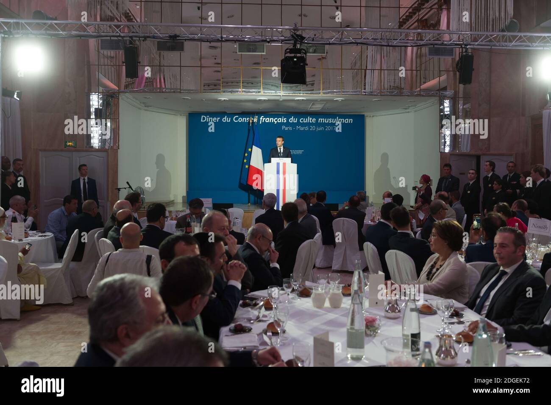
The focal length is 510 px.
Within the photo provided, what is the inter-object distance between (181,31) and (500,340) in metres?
12.3

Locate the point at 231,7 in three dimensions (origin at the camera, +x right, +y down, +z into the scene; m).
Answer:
(-1.15, -5.05, 13.29)

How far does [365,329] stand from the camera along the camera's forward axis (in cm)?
264

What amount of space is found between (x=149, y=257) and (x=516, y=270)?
103 inches

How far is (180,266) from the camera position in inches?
83.4

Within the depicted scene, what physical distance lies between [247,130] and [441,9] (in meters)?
5.98

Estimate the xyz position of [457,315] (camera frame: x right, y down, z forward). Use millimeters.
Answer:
(1070, 661, 3008)

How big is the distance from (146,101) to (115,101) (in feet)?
4.54

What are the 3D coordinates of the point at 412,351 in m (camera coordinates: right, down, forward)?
(0.57, 0.62, 2.14)

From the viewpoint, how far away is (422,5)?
1347cm

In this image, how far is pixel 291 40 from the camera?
27.8ft

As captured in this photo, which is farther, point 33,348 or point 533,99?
point 533,99

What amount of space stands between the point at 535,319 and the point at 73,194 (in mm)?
9291

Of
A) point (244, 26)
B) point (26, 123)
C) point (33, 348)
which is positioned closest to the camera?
point (33, 348)

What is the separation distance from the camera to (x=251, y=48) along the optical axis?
10367 mm

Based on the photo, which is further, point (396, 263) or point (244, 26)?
point (244, 26)

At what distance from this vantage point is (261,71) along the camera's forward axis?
493 inches

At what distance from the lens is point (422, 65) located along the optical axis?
12.5 metres

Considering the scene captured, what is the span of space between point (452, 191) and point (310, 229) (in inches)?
149

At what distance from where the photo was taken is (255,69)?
1280 cm

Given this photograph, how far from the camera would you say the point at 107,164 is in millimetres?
11250

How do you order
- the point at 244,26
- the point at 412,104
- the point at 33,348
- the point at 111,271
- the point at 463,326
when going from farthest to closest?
1. the point at 412,104
2. the point at 244,26
3. the point at 33,348
4. the point at 111,271
5. the point at 463,326

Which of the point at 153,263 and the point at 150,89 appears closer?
the point at 153,263
